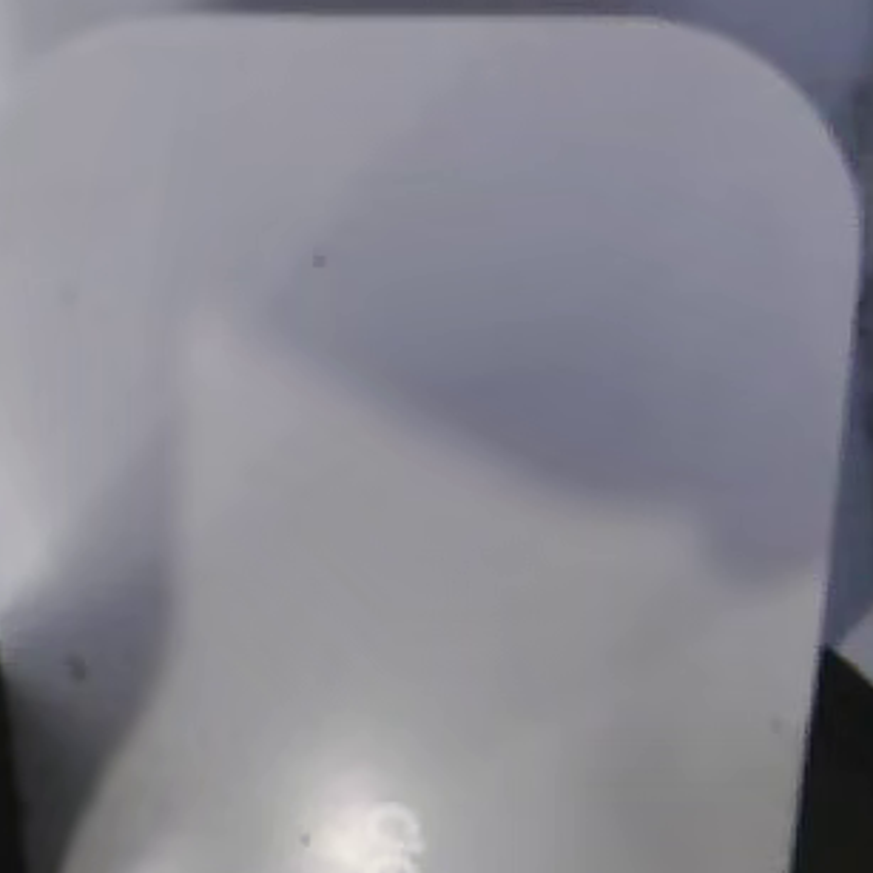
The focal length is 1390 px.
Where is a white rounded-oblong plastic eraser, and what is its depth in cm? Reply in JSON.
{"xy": [413, 342], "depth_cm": 10.3}
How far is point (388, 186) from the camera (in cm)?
10.0
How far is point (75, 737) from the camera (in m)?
0.114
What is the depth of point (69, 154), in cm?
10.0
